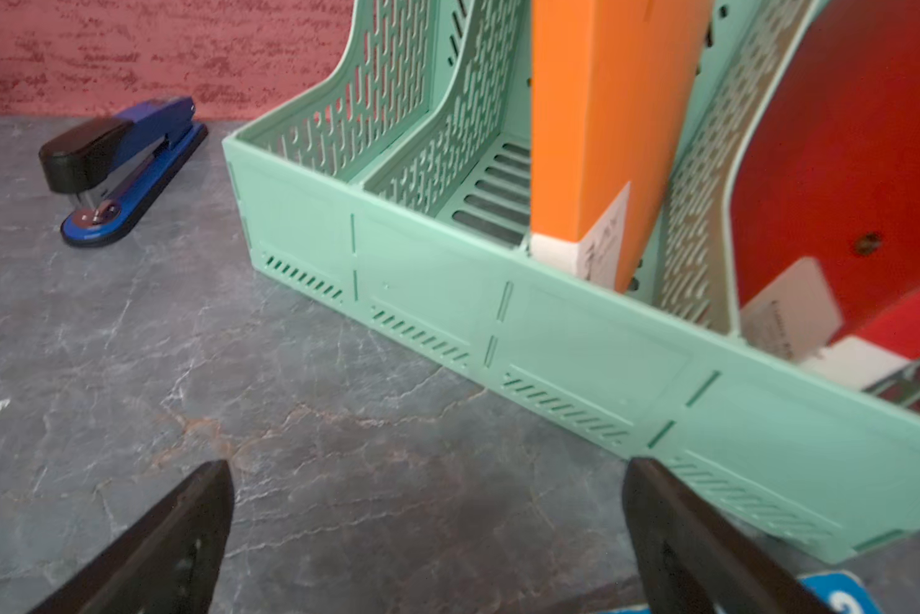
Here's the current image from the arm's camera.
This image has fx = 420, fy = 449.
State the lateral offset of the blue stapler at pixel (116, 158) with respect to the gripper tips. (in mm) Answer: Left by 212 mm.
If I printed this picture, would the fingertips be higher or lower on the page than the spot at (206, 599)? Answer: Higher.
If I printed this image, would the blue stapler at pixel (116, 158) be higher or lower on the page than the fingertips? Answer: Higher.
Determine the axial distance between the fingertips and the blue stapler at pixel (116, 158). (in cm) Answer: Approx. 21.8 cm.
